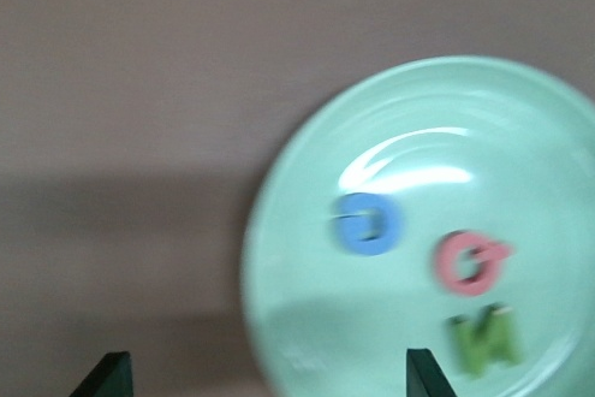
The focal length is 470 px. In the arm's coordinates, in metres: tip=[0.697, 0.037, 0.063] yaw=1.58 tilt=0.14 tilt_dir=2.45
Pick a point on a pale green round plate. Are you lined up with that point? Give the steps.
Pale green round plate: at (561, 211)
Going straight down, the gripper lands at: (265, 322)
Error right in the image ≈ 0.149 m
Error up in the image ≈ 0.046 m
Image right, in the arm's axes = (cos(yaw), sin(yaw)) = (cos(1.58), sin(1.58)) = (-0.009, 1.000)
Image up, in the arm's axes = (-sin(yaw), cos(yaw)) = (-1.000, -0.009)
Move = error right × image right + error up × image up = 0.149 × (-0.009, 1.000) + 0.046 × (-1.000, -0.009) = (-0.047, 0.149) m
Goal = tip + move = (0.697, 0.037) + (-0.047, 0.149) = (0.650, 0.186) m
Length of the move = √((-0.047)² + 0.149²) = 0.156 m
Lined up (within 0.02 m)? 0.156 ≥ 0.02, so no
